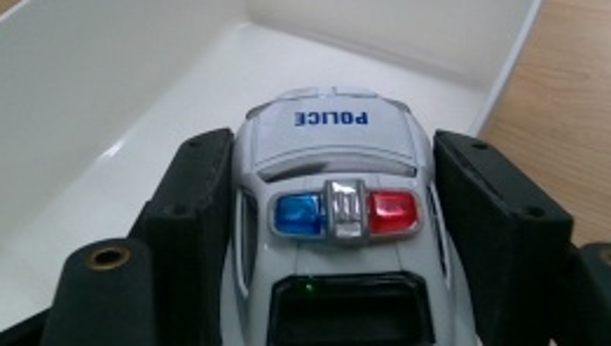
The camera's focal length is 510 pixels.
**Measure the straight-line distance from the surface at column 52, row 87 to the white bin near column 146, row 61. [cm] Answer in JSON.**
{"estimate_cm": 5.9}

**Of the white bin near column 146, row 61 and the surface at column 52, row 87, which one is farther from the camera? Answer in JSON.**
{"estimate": "white bin near column 146, row 61"}

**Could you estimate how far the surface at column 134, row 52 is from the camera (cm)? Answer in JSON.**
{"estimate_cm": 28.3}

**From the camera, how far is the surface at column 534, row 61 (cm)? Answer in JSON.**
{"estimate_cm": 29.3}

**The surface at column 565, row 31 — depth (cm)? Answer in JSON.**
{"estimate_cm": 30.5}

